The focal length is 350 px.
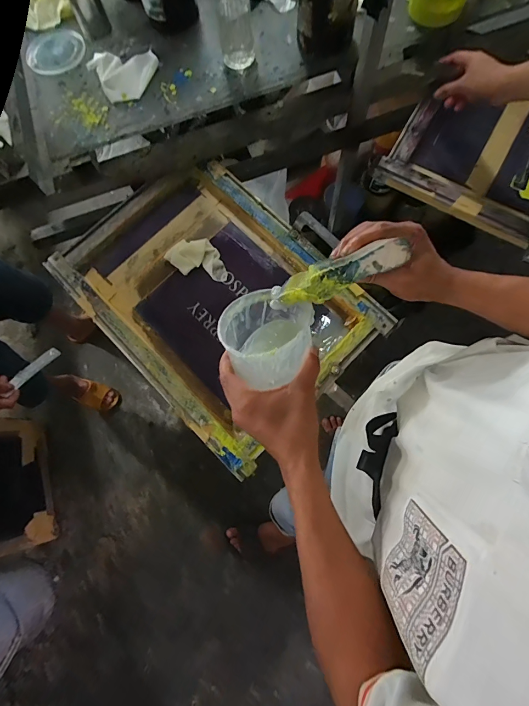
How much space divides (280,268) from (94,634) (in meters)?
1.392

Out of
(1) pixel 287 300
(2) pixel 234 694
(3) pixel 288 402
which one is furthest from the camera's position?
(2) pixel 234 694

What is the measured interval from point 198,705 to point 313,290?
1.457 meters

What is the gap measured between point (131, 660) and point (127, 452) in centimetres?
67.8

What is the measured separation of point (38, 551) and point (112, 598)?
12.16 inches

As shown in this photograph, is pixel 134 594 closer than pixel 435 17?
No

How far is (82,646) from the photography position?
1207 millimetres

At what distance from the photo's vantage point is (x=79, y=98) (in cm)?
67.8

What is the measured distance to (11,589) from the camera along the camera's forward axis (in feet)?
3.481

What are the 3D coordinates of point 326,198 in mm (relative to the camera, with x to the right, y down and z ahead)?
(198, -495, 1128)

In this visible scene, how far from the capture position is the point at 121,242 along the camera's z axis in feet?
2.357

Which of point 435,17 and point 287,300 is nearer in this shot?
point 287,300

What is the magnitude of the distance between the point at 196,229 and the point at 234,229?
0.256 feet

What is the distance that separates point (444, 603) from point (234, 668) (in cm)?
128.5

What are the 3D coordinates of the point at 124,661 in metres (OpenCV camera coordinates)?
(-0.471, 1.037, 1.182)

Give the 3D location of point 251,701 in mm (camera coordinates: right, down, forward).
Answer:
(-43, 1119, 1129)

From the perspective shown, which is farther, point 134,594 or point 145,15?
point 134,594

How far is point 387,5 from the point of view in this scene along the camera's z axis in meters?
0.524

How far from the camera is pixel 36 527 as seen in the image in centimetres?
118.9

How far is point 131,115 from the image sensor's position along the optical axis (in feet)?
2.163

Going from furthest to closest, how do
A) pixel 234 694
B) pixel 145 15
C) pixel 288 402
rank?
pixel 234 694 > pixel 145 15 > pixel 288 402

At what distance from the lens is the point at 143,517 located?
125.8 cm

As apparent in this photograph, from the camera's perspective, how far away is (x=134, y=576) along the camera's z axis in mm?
1220
